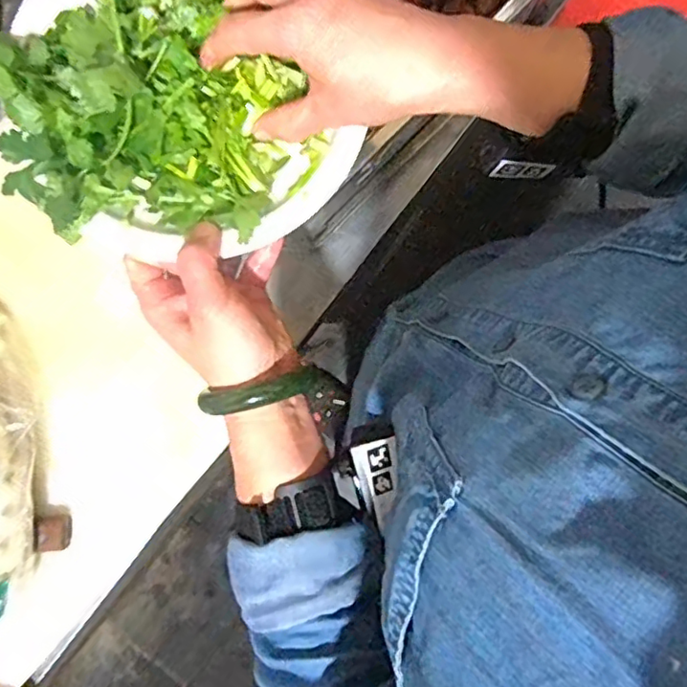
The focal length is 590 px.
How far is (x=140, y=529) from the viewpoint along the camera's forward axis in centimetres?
77.4

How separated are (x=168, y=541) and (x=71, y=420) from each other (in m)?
0.74

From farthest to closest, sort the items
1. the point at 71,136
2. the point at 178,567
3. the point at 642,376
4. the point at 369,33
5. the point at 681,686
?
the point at 178,567 > the point at 71,136 > the point at 369,33 > the point at 642,376 > the point at 681,686

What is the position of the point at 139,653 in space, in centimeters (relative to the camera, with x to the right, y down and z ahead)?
(-48.7, 74.0, 148.3)

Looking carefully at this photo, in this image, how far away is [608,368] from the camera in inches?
7.70

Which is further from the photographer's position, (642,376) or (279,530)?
(279,530)

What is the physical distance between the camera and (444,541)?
7.96 inches

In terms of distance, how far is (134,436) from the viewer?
80.8 cm

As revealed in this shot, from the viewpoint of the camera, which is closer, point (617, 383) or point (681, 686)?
point (681, 686)

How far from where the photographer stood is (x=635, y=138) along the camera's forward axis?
0.31 metres

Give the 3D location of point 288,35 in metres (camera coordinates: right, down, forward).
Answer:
(-0.028, -0.160, 0.299)

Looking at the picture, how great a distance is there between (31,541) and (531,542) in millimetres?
542

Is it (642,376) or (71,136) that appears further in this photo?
(71,136)

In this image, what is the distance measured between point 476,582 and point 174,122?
288 millimetres

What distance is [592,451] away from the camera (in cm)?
18.1

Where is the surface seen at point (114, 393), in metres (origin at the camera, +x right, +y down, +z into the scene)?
(-0.305, 0.066, 0.810)

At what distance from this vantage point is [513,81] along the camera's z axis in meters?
0.30

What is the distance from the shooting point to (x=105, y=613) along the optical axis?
4.869 ft

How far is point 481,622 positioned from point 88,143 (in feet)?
1.03

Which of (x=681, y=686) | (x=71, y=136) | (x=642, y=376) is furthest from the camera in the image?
(x=71, y=136)

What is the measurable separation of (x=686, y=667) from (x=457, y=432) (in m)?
0.10

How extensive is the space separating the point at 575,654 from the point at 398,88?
0.26m

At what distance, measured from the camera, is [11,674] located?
2.053ft
